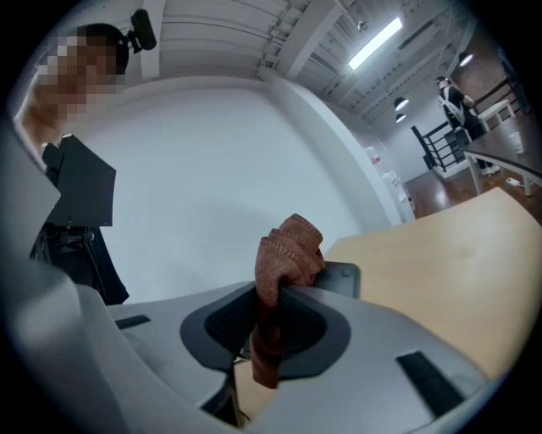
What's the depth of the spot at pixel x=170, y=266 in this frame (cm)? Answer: ~42.8 cm
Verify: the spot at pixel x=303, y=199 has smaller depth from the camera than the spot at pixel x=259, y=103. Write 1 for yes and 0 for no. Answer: 1
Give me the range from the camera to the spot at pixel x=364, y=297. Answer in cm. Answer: ~31.7 cm
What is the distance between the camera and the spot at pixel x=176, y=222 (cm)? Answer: ~49.0 cm
